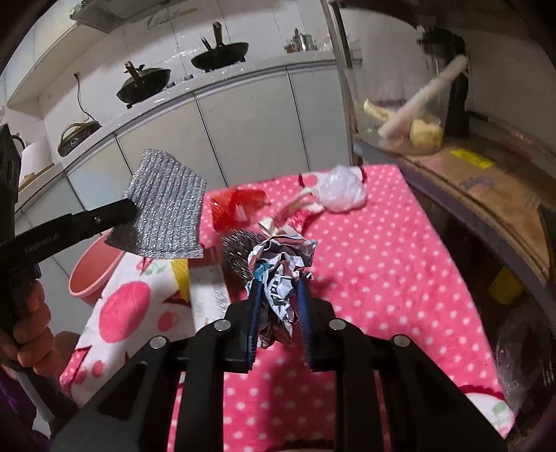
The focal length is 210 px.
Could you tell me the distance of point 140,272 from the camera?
0.944ft

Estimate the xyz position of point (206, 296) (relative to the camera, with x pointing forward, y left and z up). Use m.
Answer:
(0.194, 0.070, -0.066)

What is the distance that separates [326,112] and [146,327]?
3.268 ft

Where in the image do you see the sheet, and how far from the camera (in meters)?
(163, 215), 0.169 meters

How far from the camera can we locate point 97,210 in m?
0.119

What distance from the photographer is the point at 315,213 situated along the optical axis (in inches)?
11.90

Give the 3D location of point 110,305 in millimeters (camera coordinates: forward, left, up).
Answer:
(239, 259, -118)

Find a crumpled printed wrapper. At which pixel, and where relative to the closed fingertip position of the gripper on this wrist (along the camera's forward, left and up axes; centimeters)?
(283, 274), offset (-1.0, -0.1, 1.1)

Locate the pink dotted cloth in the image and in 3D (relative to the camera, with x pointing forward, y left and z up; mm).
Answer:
[382,278], at (198, -107, -51)

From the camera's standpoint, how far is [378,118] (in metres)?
0.381

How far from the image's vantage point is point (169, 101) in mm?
661

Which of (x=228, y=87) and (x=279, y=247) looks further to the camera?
(x=228, y=87)

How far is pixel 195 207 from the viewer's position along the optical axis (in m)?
0.188

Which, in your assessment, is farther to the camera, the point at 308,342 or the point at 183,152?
the point at 183,152

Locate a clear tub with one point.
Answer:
(399,114)

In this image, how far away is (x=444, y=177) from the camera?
0.799 ft

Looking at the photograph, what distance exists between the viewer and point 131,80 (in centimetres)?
65.3

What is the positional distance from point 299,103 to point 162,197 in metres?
0.835

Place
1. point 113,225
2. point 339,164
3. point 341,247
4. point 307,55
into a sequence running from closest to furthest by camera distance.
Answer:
1. point 113,225
2. point 341,247
3. point 307,55
4. point 339,164

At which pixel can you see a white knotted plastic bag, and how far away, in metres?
(342,189), 0.269 metres

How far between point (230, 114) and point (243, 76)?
171mm

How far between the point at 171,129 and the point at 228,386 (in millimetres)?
894

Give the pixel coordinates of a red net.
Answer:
[236, 208]
